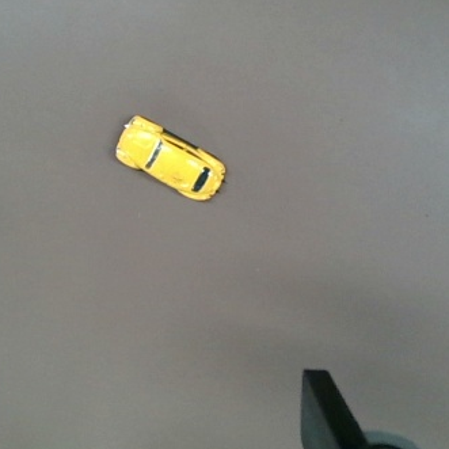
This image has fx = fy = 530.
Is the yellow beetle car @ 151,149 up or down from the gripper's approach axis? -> up
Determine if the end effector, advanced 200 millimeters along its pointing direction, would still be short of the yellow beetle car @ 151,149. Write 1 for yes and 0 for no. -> 1
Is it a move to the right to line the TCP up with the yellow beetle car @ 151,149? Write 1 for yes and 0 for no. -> 0
